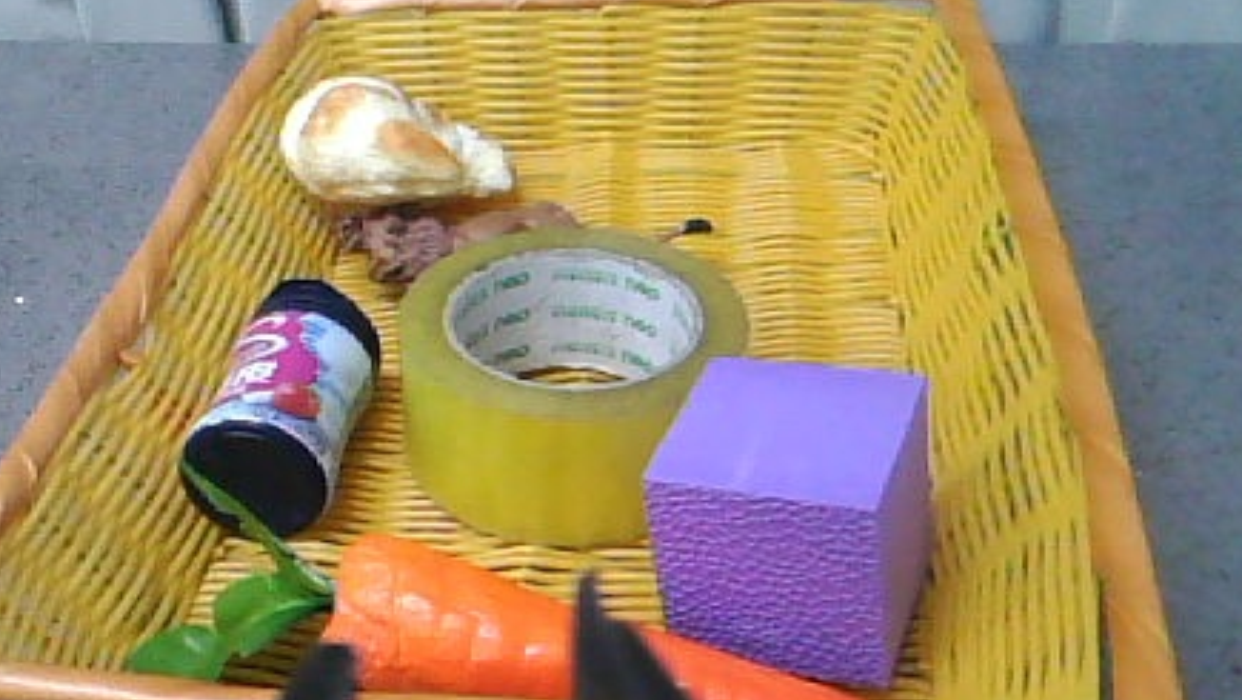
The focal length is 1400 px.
**To tow the yellow basket at 829,115 closer to the centre of the photo, which side of it should the rope be tied to, left or right?**
Left.

**With y measured downward from the top of the image, whose center has the lower y number, the tape or the purple block at 789,487?**
The tape.

**If this photo were mirrored horizontally, which would appear on the left, the purple block at 789,487 or the tape?**
The purple block.

**Suppose the robot wants the yellow basket at 829,115 to leave its view as fast as possible. Should it rotate the camera left or right?**
Left.

